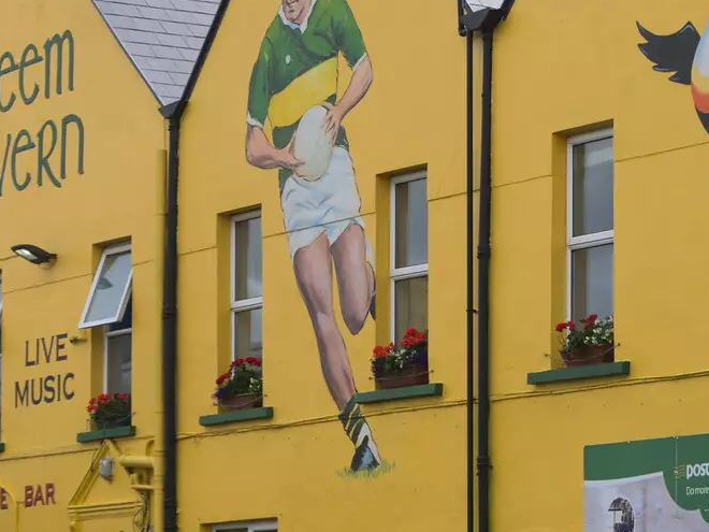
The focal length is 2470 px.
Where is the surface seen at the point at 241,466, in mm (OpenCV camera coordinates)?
(-1099, 1955, 24119)

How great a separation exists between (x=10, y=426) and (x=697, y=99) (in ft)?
39.2

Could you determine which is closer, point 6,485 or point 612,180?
point 612,180

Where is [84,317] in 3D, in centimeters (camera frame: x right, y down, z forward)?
(-288, 55, 2665)

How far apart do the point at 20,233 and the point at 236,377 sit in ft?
17.1

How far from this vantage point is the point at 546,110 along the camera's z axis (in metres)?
20.3

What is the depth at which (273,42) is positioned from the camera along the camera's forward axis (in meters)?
24.0

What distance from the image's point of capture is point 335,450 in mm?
22733

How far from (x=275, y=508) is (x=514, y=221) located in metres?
4.46

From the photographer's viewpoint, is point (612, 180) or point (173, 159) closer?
point (612, 180)

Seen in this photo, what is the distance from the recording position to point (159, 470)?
82.6 feet

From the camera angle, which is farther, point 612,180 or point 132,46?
point 132,46

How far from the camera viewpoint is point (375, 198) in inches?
878

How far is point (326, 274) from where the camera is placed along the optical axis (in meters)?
23.0

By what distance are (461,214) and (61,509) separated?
764 cm

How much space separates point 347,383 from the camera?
22.6m

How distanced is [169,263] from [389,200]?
365 cm

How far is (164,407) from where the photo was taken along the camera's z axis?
2521cm

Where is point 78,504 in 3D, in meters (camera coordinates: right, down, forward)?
(-2.92, 2.54, 26.48)

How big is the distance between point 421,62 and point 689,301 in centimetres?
422

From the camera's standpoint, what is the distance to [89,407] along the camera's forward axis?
26.3m
